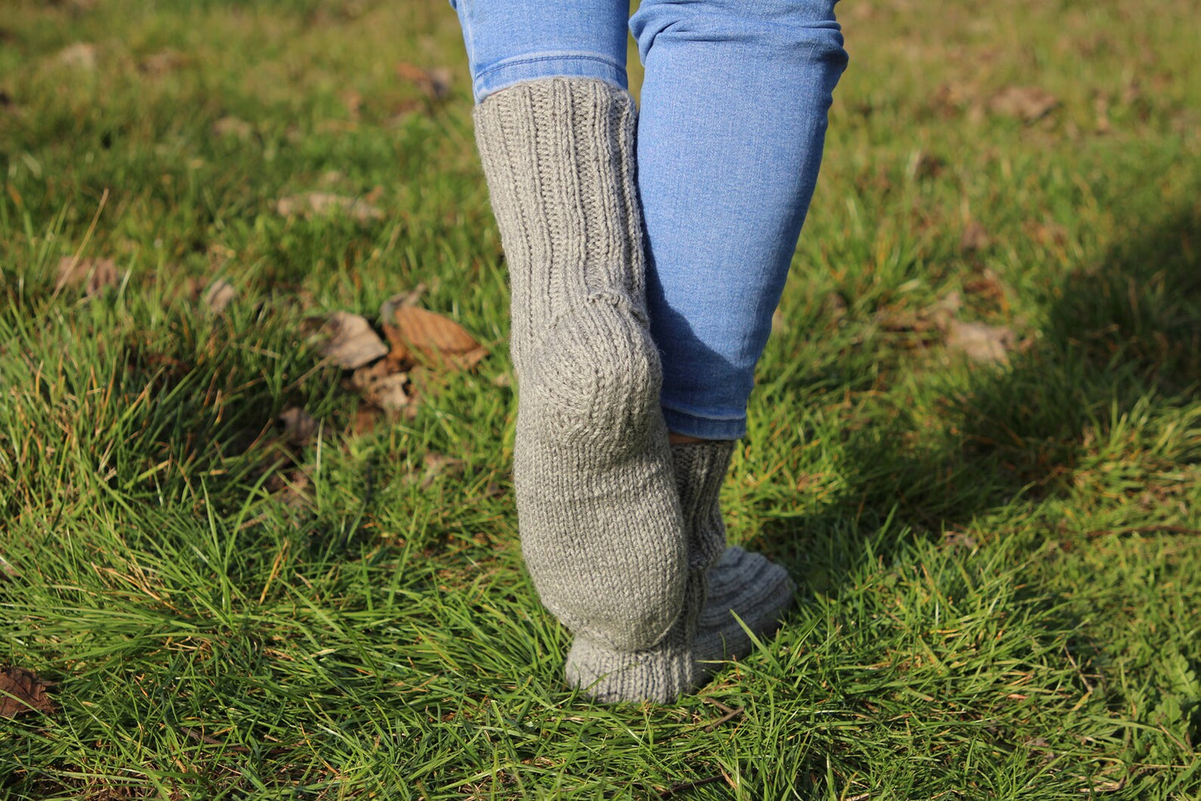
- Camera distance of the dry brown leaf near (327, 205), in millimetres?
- It's 1489 mm away.
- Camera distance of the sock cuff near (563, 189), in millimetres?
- It's 823 mm away.
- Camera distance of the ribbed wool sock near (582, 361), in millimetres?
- It's 761 mm away.
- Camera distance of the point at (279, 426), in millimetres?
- It's 1190 mm away.
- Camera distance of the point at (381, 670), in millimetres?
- It's 940 mm away.
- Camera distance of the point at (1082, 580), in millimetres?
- It's 1091 mm away.
